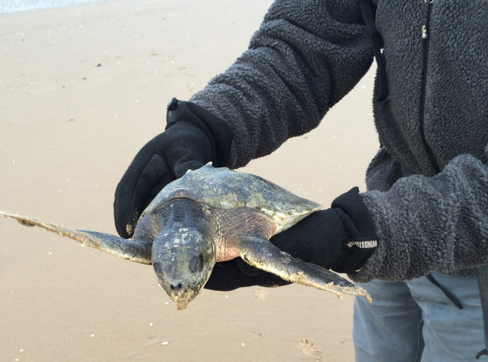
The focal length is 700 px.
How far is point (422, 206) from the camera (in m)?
0.904
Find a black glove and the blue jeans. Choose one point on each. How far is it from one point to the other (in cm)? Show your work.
Black glove: at (312, 244), depth ≈ 92.2 cm
Blue jeans: at (419, 321), depth ≈ 120.3 cm
Gap across the image ≈ 26.1 cm
Depth gap = 120.3 - 92.2 = 28.1 cm
Distance = sqrt(gap across the image^2 + depth gap^2) = sqrt(26.1^2 + 28.1^2) = 38.4 cm
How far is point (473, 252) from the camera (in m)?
0.907
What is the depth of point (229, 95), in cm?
116.5
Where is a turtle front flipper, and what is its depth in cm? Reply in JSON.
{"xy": [295, 268], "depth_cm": 88.7}
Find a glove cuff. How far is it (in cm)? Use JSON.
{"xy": [355, 233], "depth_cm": 91.5}
